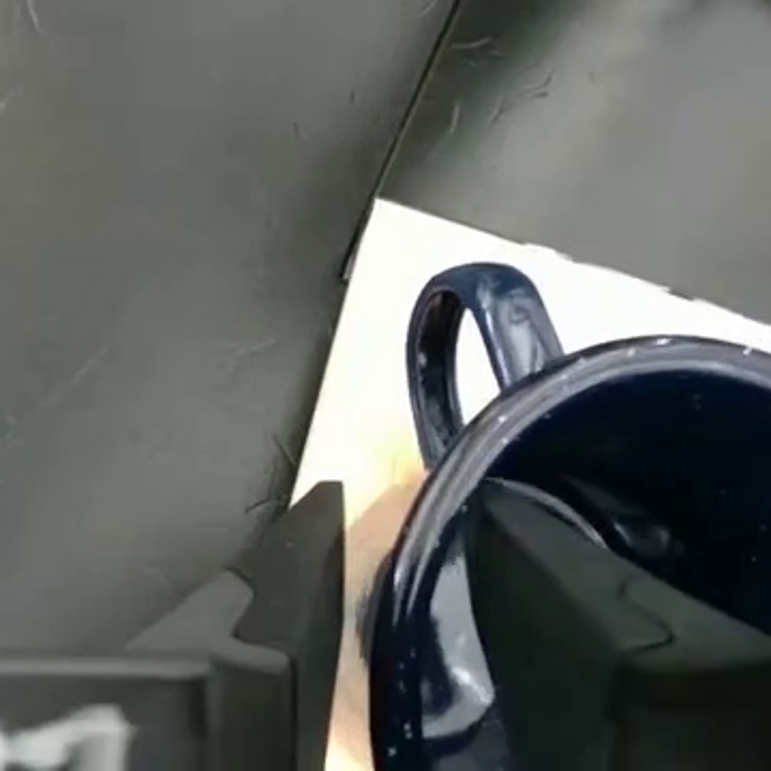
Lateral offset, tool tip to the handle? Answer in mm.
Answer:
Right by 16 millimetres.
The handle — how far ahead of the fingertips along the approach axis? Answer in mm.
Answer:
31 millimetres.
